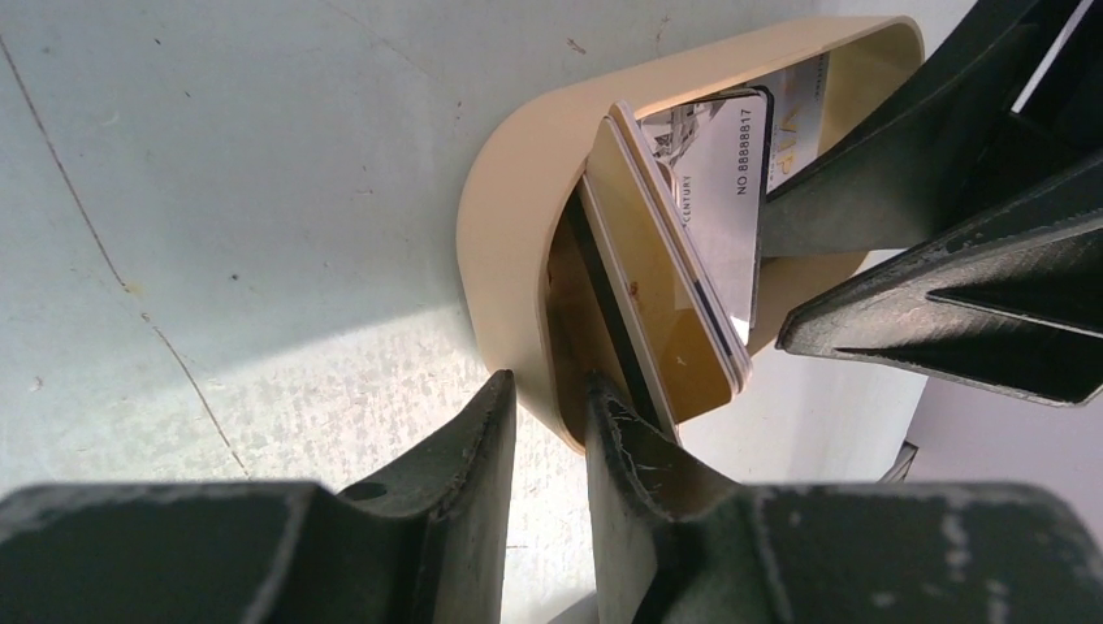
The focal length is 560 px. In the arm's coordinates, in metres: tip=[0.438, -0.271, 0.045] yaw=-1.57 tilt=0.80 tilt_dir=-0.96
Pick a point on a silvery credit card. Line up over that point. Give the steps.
Silvery credit card: pixel (706, 135)
Where the gripper would land: (548, 380)
Gap right in the picture ≈ 0.045 m
Gap up in the picture ≈ 0.060 m
Picture right, in the arm's axes = (cos(yaw), sin(yaw)) = (cos(-1.57), sin(-1.57)) = (0.001, -1.000)
Picture up, in the arm's axes = (-sin(yaw), cos(yaw)) = (1.000, 0.001)
Move = gap right × picture right + gap up × picture up = 0.045 × (0.001, -1.000) + 0.060 × (1.000, 0.001) = (0.060, -0.045) m
Target = tip + move = (0.438, -0.271) + (0.060, -0.045) = (0.498, -0.316) m
Distance to move = √(0.060² + (-0.045)²) = 0.075 m
Lined up before moving (within 0.02 m)? 0.075 ≥ 0.02, so no
